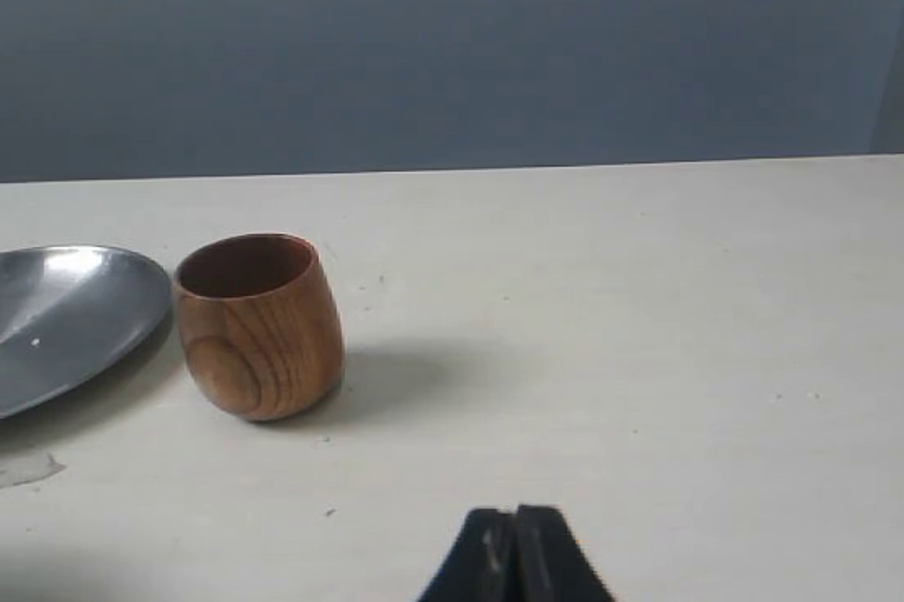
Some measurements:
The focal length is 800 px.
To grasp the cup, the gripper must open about 2.8 in.
